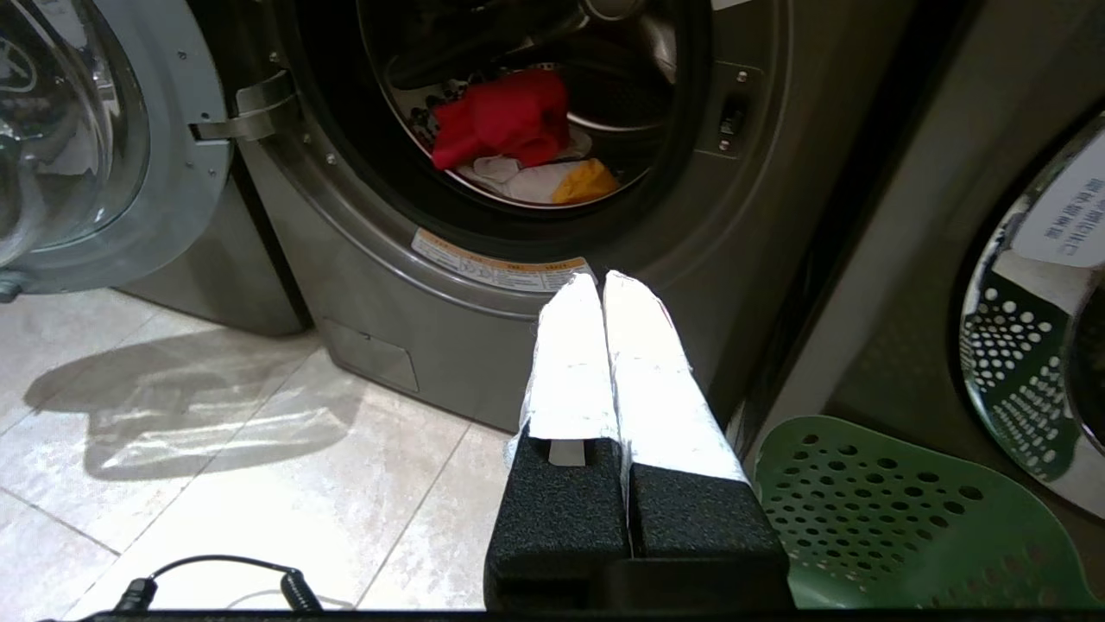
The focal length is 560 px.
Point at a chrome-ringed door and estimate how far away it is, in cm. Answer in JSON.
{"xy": [1032, 327], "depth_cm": 42.3}
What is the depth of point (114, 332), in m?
1.021
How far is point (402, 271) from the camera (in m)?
0.710
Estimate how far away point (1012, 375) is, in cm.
45.5
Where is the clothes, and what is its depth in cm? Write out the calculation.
Pixel: (508, 121)
Edges: (437, 122), (566, 115)
Size in pixels = sqrt((566 - 437)^2 + (122 - 115)^2) = 129 px
Physical size: about 17.3 cm
Distance = focal length * physical size / size in pixels = 560 * 17.3 / 129 = 75.1 cm
